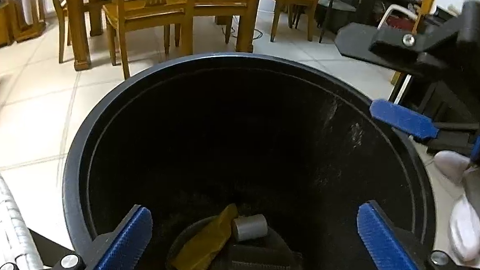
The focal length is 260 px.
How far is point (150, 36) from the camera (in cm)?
201.8
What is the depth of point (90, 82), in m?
1.418
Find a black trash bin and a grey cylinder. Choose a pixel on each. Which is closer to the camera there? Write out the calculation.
Black trash bin: pixel (219, 64), depth: about 25.4 cm
Grey cylinder: pixel (250, 228), depth: about 36.9 cm
Compare the depths: 25.4 < 36.9
Closer: black trash bin
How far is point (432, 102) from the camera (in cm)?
147.4
